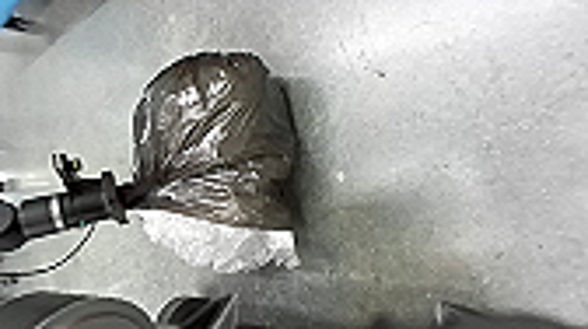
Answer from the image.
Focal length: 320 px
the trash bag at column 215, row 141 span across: 238 mm.
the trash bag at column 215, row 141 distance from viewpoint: 437 mm.
